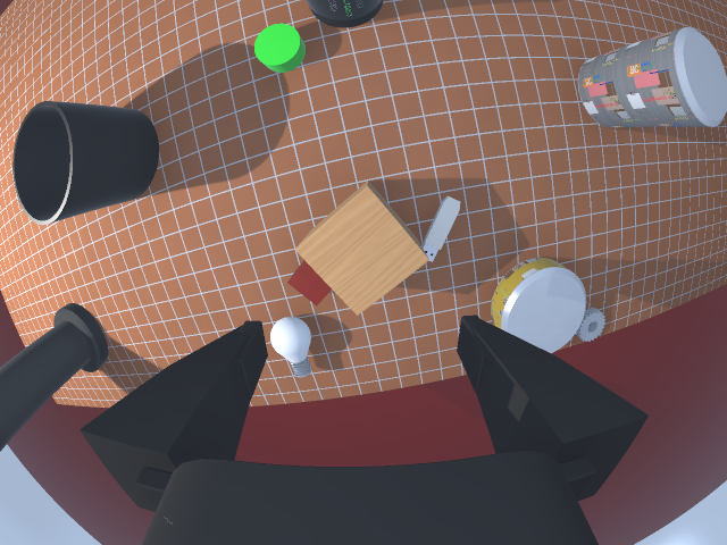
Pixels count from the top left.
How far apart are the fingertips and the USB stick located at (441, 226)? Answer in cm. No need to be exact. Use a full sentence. The distance from the fingertips to the USB stick located at (441, 226) is 14 cm.
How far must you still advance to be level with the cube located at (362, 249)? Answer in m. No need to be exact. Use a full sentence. To be level with the cube located at (362, 249), the gripper must still advance 0.08 m.
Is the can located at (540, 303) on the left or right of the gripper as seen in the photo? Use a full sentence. Compared with the jaws, the can located at (540, 303) is off to the right.
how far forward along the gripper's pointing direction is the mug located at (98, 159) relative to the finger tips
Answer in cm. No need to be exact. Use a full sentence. In the gripper's forward direction, the gap from the tips to the mug located at (98, 159) measures 7 cm.
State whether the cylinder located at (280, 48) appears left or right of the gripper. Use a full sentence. To line up with the cylinder located at (280, 48), the gripper must shift left.
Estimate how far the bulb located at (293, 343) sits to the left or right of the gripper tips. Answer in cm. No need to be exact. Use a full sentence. Seen from the wrist camera, the bulb located at (293, 343) is offset from the fingertips by 5 cm to the left.
